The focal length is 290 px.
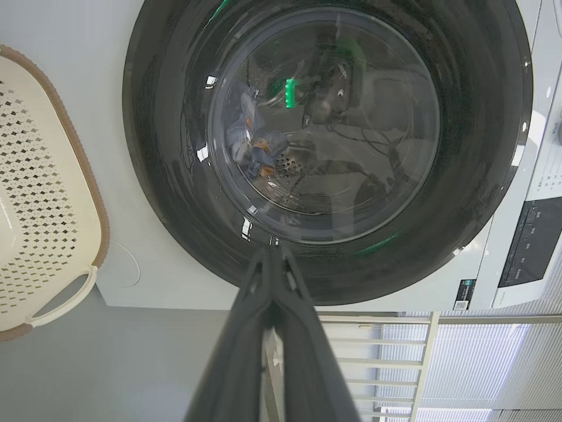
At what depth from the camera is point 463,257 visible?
0.391m

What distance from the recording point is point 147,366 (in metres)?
0.695

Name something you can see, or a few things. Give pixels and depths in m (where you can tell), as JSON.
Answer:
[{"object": "clothes", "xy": [255, 152]}, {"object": "basket", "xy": [87, 179], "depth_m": 0.376}]

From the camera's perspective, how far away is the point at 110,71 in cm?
33.0

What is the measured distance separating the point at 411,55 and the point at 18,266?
1.818 feet

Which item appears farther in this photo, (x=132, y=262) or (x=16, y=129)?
(x=132, y=262)

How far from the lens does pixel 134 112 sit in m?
0.322

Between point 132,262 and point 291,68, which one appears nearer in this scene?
point 291,68

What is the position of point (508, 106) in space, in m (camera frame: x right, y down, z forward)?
(0.228, -0.104, 0.276)

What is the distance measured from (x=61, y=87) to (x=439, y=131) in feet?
1.540

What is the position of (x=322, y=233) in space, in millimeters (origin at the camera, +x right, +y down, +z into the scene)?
(58, 32, 402)

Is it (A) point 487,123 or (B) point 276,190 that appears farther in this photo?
(B) point 276,190

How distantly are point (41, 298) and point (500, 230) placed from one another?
57.4 cm

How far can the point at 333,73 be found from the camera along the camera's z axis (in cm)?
33.5

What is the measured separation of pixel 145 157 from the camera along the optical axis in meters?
0.345

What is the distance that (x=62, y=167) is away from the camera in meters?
0.367

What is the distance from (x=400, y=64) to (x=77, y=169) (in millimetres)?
423

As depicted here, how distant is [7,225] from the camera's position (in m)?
0.381
